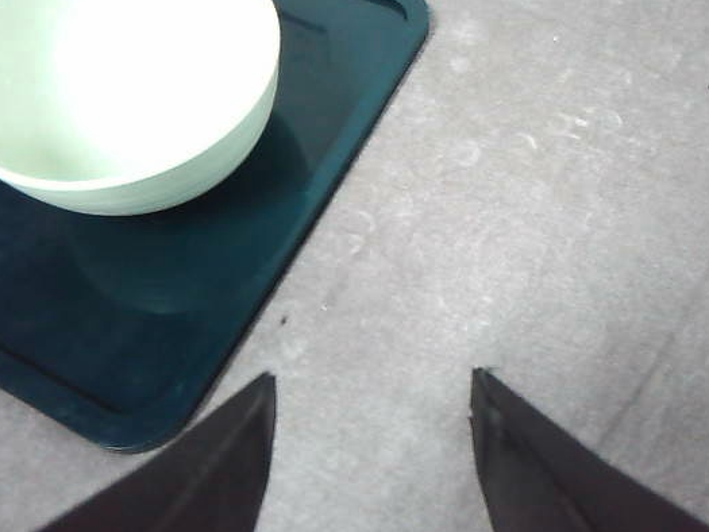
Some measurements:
How far from the camera would you say the spot at (538,205) is?
27 centimetres

Distance of the spot at (288,401) relative to the spot at (593,467)?
17 centimetres

Distance to the spot at (372,87) exceeds distance to the spot at (220,430) by how much?
20 centimetres

How far is the spot at (593,467) from me, looking through this camera?
9 centimetres

